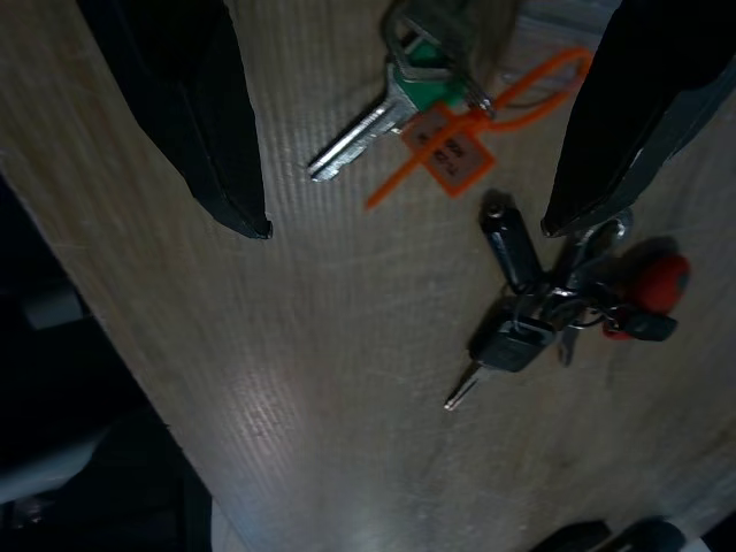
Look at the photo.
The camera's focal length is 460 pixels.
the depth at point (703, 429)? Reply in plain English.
The scene depth at point (703, 429) is 0.395m.

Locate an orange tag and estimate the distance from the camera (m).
(443, 143), 0.132m

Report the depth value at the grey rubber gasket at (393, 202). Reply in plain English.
This image doesn't seem to have a grey rubber gasket in it.

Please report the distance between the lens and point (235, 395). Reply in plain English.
The distance from the camera to point (235, 395) comes out to 0.200m.

